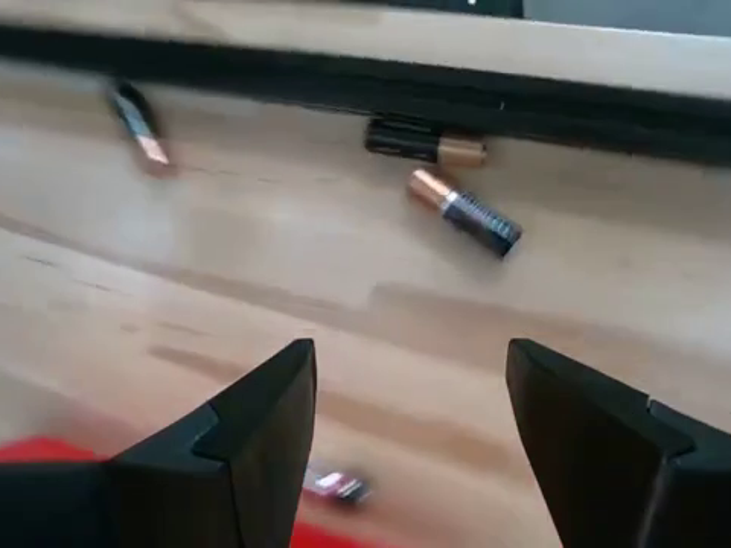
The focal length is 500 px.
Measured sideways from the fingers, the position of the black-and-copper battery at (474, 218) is 2.8 cm right.
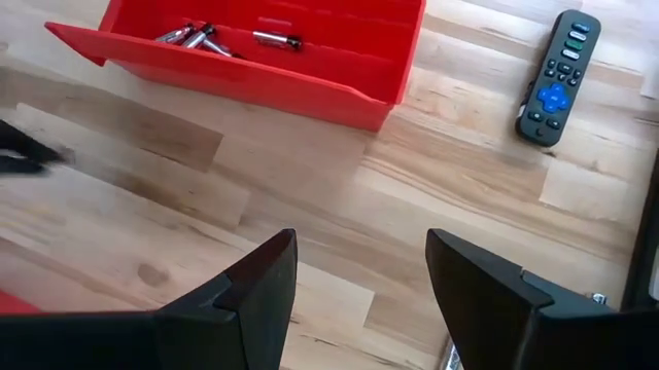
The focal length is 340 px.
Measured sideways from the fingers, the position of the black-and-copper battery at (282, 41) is 6.6 cm left.
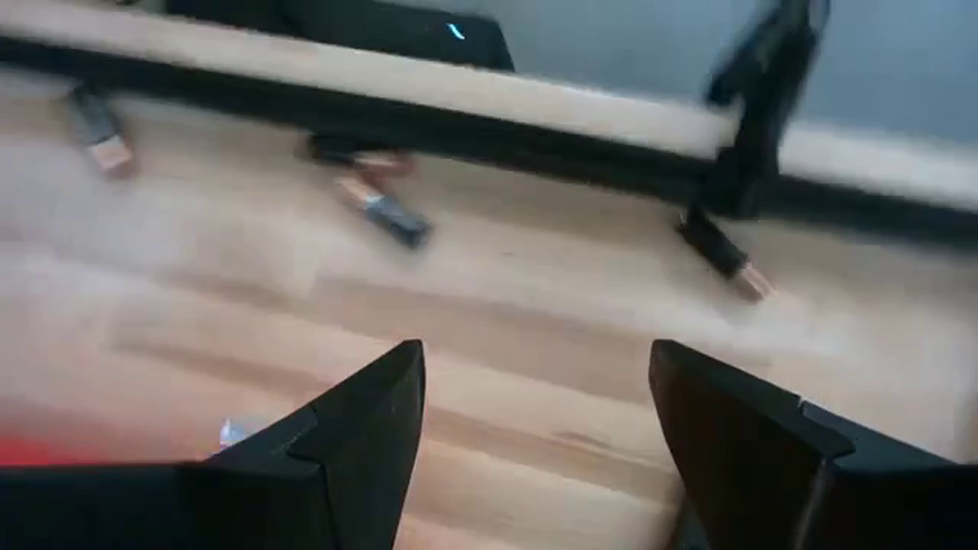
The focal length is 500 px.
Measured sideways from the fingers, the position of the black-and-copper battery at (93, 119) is 22.8 cm left.
